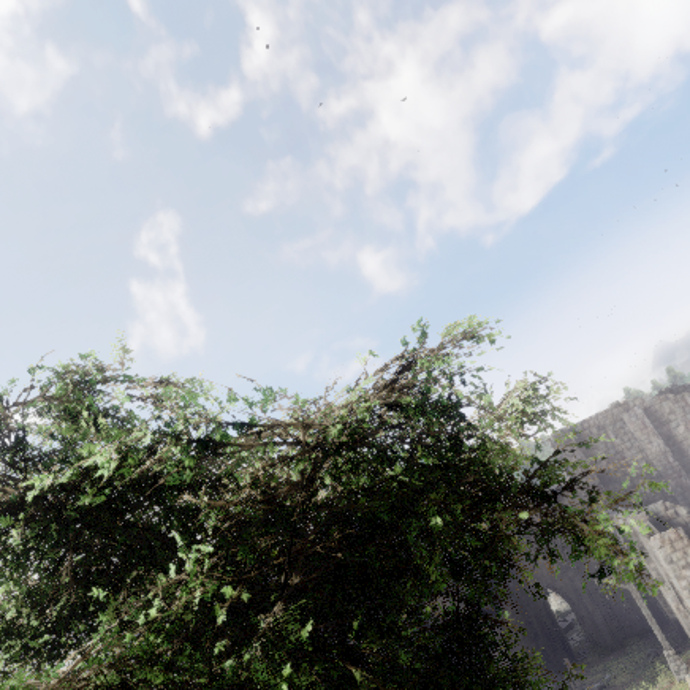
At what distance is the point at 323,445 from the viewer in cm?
420

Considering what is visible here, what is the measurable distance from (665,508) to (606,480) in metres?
10.2

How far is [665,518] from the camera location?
2719 cm

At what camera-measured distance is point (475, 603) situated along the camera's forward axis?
7488 millimetres

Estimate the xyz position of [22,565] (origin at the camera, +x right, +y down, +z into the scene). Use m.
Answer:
(-3.50, 2.38, 5.45)

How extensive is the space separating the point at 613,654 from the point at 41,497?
38092 mm

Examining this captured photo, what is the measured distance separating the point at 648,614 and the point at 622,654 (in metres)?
9.93

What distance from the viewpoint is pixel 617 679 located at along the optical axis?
1068 inches

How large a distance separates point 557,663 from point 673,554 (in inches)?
680

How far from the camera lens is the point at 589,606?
3514 cm

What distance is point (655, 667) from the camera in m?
24.9

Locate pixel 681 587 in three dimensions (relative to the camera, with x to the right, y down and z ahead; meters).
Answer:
(13.80, 9.96, 21.75)

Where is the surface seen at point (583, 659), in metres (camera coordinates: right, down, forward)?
(15.42, 20.40, 34.34)

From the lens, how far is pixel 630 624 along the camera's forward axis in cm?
3469

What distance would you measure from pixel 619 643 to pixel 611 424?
46.3ft

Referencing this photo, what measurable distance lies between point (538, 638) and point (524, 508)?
3579cm

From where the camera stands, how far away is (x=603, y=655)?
32.9 metres

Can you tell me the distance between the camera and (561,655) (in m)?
34.8
